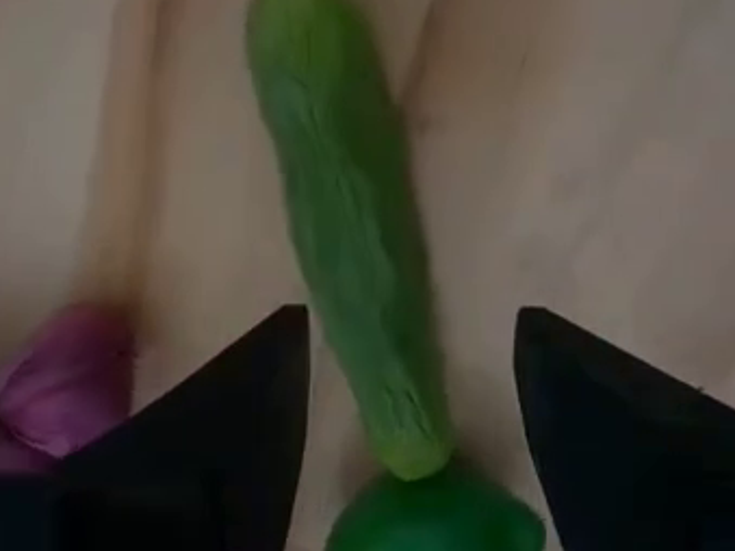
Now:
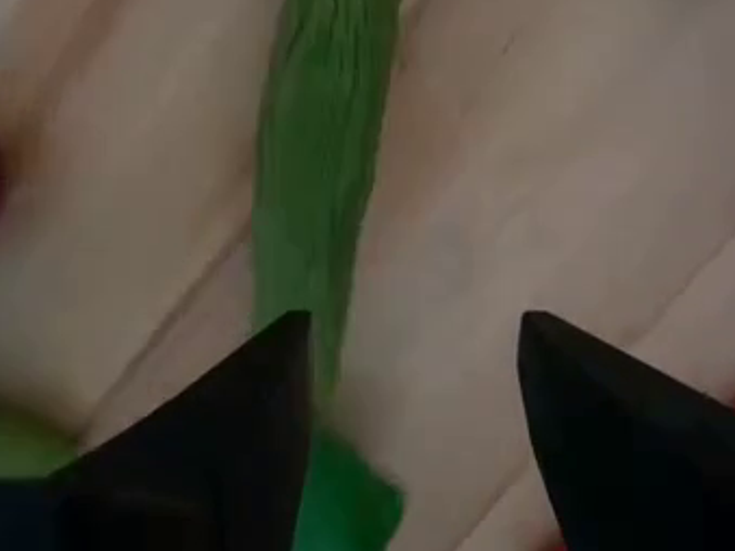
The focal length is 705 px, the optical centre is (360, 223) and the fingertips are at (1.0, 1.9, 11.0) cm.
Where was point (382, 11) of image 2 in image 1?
[361, 126]
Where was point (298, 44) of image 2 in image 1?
[297, 190]
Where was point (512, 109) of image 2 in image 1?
[549, 129]
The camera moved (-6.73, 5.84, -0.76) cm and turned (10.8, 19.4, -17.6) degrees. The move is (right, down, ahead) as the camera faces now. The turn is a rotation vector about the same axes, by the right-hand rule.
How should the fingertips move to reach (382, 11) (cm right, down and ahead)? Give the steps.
Match in image 1: (361, 126)
Lens distortion: small
With the camera's turn undone = (361, 126) rotated by (-10.8, -19.4, 17.6) degrees = (128, 224)
Parallax in x = 128 - 382 = -254 px
Pixels from centre = 128 - 360 = -232 px
Depth = (focal length · move right - pixels from centre · move ahead) / parallax = (705 · (-6.73) - (-232) · (-0.76)) / (-254) = (-4744.65 - 176.32) / (-254) = -4920.97 / (-254) = 19.4 cm
Right of the camera = (x - centre x) · depth / focal length = (382 - 360) · 19.4 / 705 = 0.6 cm
Down from the camera = (y - centre y) · depth / focal length = (11 - 223) · 19.4 / 705 = -5.8 cm
Offset = (right, down, depth) - fingertips = (0.6, -5.8, 19.4) - (1.0, 1.9, 11.0) = (-0.4, -7.7, 8.4) cm
Would closing now pinch that exact spot? no
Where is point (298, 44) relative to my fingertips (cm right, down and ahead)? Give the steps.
Match in image 1: (297, 190)
Lens distortion: small
With the camera's turn undone = (297, 190) rotated by (-10.8, -19.4, 17.6) degrees = (34, 267)
Parallax in x = 34 - 298 = -264 px
Pixels from centre = 34 - 360 = -326 px
Depth = (focal length · move right - pixels from centre · move ahead) / parallax = (705 · (-6.73) - (-326) · (-0.76)) / (-264) = (-4744.65 - 247.76) / (-264) = -4992.41 / (-264) = 18.9 cm
Right of the camera = (x - centre x) · depth / focal length = (298 - 360) · 18.9 / 705 = -1.7 cm
Down from the camera = (y - centre y) · depth / focal length = (44 - 223) · 18.9 / 705 = -4.8 cm
Offset = (right, down, depth) - fingertips = (-1.7, -4.8, 18.9) - (1.0, 1.9, 11.0) = (-2.7, -6.7, 7.9) cm
Would closing now pinch that exact spot? no
